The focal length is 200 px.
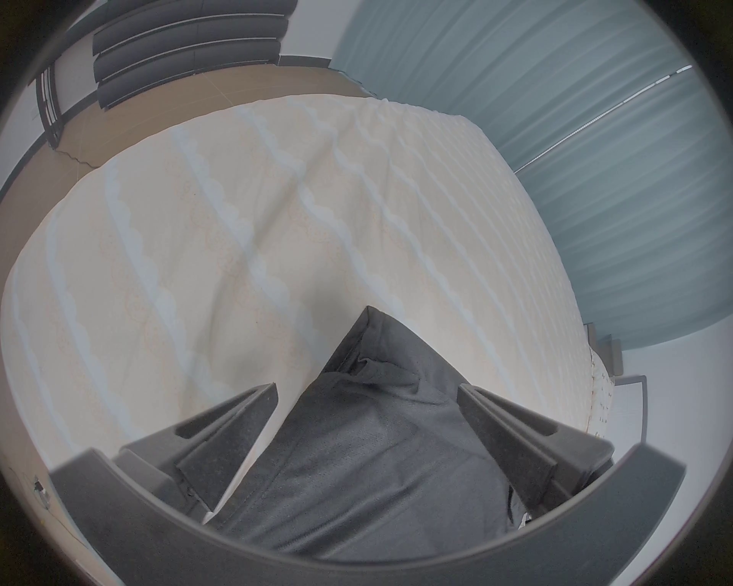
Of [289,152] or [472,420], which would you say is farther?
[289,152]

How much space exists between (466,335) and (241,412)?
0.229 meters

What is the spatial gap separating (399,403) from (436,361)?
2.11 inches

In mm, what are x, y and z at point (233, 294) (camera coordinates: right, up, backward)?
(-90, -1, -121)

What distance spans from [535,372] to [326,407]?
40.9 centimetres

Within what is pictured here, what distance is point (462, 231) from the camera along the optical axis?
0.278m

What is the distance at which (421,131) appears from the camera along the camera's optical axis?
1.090 ft

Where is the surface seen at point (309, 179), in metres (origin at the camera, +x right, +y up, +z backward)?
(-0.054, 0.110, -0.172)

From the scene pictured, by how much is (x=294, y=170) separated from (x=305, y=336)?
15.5 cm

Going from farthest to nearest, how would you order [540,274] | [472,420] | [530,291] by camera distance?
1. [540,274]
2. [530,291]
3. [472,420]

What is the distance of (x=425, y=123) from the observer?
0.361m

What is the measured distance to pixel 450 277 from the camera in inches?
9.13

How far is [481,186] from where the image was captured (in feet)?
1.285

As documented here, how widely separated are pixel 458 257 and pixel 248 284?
0.247 metres

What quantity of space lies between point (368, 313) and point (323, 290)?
0.132 feet

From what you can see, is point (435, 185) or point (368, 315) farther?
point (435, 185)

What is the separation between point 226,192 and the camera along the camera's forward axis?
13.2 centimetres

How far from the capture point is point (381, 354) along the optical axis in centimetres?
15.2

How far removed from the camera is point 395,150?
25.8cm

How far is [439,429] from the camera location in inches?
6.20

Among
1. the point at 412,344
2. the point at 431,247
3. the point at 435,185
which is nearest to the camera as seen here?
the point at 412,344

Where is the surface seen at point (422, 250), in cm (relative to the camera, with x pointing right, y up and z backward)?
(6.6, 4.8, -22.1)

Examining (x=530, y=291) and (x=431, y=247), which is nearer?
(x=431, y=247)
